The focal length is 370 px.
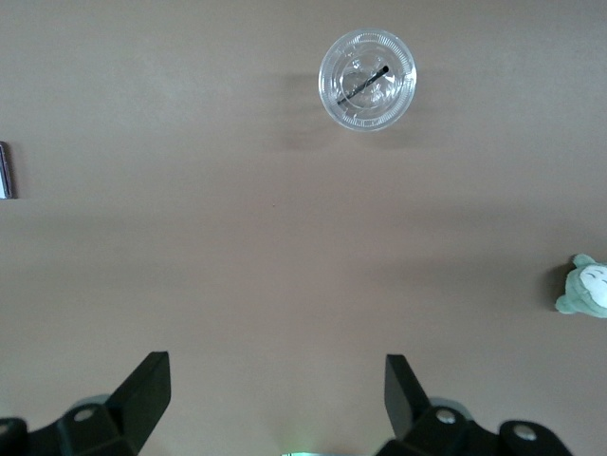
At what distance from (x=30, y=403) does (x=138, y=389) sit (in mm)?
770

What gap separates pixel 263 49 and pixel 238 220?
0.804 feet

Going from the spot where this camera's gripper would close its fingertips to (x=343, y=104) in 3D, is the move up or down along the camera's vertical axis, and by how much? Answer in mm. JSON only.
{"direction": "up", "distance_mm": 193}

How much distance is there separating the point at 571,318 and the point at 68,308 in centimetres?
82.9

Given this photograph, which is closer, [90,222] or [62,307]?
[90,222]

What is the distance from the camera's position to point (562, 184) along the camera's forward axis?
52.4cm

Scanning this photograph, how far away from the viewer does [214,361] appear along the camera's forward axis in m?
0.634

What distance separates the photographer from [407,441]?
0.305ft

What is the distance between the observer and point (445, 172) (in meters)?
0.528

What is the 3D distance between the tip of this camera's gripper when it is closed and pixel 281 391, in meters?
0.531

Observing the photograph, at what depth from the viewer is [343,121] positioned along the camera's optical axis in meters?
0.396

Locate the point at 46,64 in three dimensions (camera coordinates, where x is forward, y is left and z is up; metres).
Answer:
(0.518, 0.369, 0.235)

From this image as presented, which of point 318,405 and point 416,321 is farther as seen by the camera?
point 318,405

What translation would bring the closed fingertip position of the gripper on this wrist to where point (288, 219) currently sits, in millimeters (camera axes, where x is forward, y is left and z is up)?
(396, 15, 74)

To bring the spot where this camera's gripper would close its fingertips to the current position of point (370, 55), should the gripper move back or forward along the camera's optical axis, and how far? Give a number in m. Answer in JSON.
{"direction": "forward", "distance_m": 0.209}

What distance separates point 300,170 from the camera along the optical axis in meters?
0.539

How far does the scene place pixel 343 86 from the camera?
385 mm

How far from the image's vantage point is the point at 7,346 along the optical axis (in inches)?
25.52

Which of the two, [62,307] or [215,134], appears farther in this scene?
[62,307]

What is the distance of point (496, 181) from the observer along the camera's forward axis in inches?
20.78

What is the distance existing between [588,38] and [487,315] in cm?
40.9

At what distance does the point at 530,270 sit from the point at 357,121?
379 mm

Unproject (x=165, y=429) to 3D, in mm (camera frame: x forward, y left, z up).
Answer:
(680, 262, -374)

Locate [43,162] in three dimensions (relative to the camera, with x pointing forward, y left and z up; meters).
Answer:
(0.556, 0.402, 0.102)

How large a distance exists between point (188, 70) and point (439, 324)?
0.541m

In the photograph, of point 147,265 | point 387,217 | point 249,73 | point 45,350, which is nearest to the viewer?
point 249,73

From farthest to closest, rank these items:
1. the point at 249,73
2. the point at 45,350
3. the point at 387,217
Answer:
the point at 45,350
the point at 387,217
the point at 249,73
